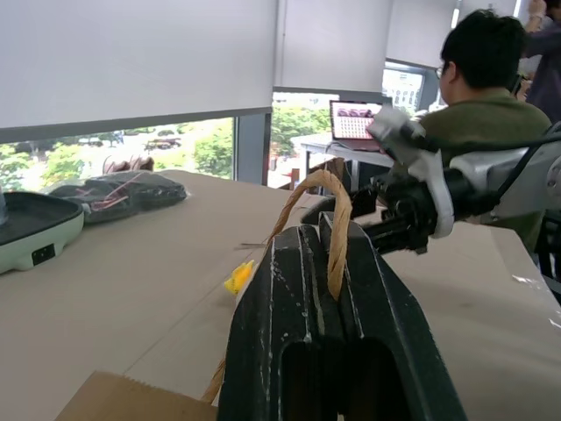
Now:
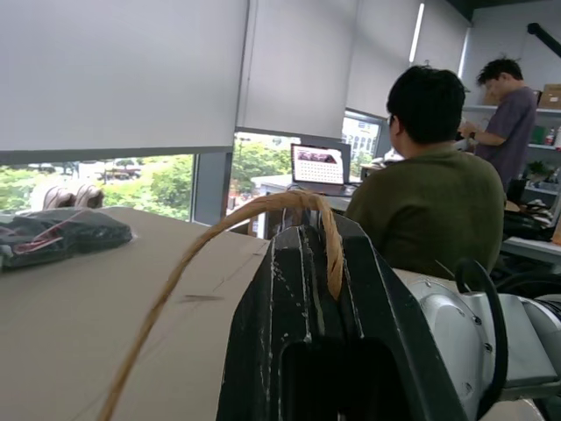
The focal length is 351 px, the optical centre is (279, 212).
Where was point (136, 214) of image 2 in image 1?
[186, 175]
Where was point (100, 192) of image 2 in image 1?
[150, 159]
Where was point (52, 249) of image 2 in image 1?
[121, 206]
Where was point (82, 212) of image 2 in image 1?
[142, 174]
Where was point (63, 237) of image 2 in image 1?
[129, 196]
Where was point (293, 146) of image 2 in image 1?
[331, 102]
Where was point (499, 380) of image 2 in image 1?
moved
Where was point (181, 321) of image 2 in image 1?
[239, 264]
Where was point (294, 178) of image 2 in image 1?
[334, 136]
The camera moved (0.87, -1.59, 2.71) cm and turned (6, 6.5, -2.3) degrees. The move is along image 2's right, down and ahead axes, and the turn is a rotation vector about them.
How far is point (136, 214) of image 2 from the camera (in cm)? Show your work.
In image 1: (186, 175)
Lens distortion: small
With the camera's turn undone = (186, 175) rotated by (-6, -6.5, 2.3) degrees = (143, 207)
Shift in x = 143 - 136 = 7 px, too small to triangulate
Depth by eye ≈ 75.6 cm
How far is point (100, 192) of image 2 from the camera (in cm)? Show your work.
In image 1: (150, 159)
Lens distortion: small
With the camera's turn undone = (150, 159) rotated by (-6, -6.5, 2.3) degrees = (106, 188)
Shift in x = 106 - 100 = 6 px, too small to triangulate
Depth by eye ≈ 107.5 cm
